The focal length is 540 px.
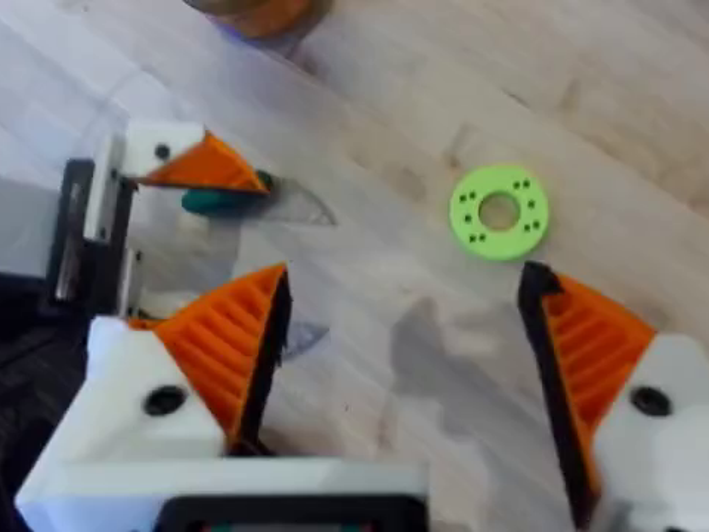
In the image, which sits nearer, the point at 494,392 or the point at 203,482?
the point at 203,482

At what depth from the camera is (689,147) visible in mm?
462

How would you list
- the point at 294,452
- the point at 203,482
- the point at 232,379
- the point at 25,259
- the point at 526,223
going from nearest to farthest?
1. the point at 203,482
2. the point at 232,379
3. the point at 25,259
4. the point at 526,223
5. the point at 294,452

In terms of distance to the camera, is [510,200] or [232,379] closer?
[232,379]

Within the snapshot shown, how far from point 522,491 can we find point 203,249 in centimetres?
37.4

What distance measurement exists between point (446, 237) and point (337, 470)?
15.65 inches

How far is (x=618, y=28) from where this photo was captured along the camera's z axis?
48.0 cm

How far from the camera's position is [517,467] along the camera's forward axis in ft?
1.553

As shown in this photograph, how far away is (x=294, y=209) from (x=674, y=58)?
0.378 meters

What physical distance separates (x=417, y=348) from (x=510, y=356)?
8.5 centimetres

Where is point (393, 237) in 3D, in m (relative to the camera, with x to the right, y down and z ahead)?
(0.037, -0.027, 0.508)

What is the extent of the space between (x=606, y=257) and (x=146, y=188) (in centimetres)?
44.8

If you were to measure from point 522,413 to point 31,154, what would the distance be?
1.821 ft

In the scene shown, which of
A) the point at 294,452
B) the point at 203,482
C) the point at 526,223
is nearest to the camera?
the point at 203,482

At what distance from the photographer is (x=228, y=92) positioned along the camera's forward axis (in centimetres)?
54.8

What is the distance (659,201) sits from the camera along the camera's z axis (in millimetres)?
465

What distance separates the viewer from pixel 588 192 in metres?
0.477

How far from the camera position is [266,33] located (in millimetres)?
518

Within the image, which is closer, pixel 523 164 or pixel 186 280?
pixel 523 164

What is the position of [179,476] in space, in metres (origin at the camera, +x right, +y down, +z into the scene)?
(-0.037, 0.045, 0.119)

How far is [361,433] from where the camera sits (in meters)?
0.502

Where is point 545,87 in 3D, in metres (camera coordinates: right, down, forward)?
(0.178, -0.166, 0.490)

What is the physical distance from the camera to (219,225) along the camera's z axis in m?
0.542
